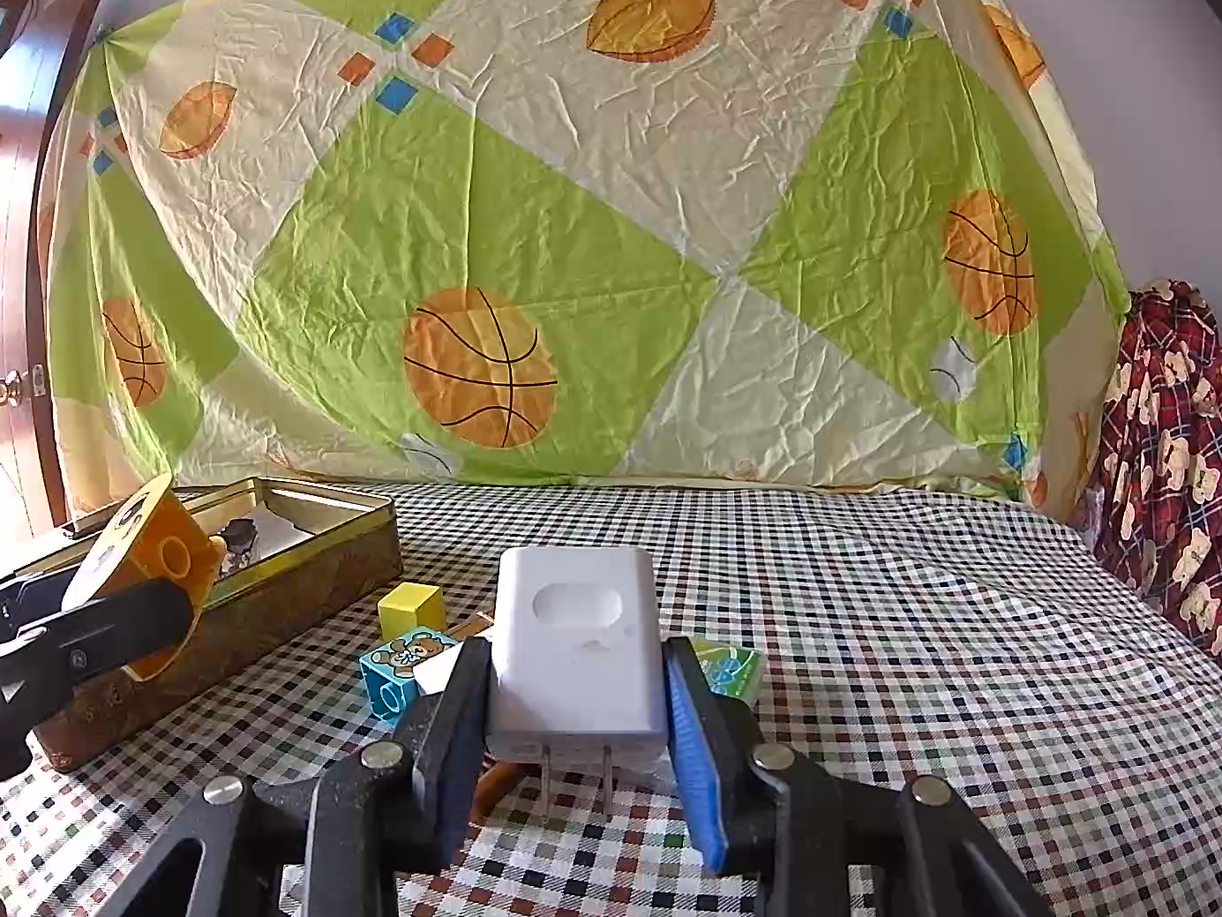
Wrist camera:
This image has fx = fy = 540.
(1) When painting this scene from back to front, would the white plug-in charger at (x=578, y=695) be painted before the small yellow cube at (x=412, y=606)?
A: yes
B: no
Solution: B
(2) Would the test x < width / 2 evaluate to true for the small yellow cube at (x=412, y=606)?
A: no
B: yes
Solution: B
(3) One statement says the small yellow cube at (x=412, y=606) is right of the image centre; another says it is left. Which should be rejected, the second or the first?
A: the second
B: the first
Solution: B
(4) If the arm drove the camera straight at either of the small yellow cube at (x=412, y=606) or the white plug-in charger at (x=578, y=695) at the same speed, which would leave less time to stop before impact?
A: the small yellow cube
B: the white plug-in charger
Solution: B
